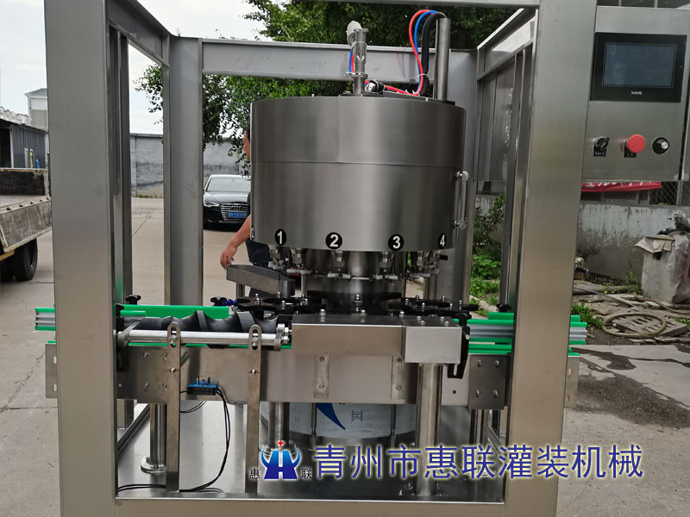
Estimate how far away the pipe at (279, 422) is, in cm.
142.3
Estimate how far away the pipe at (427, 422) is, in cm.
123.0
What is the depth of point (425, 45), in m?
1.46
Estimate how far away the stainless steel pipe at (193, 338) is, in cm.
117.4
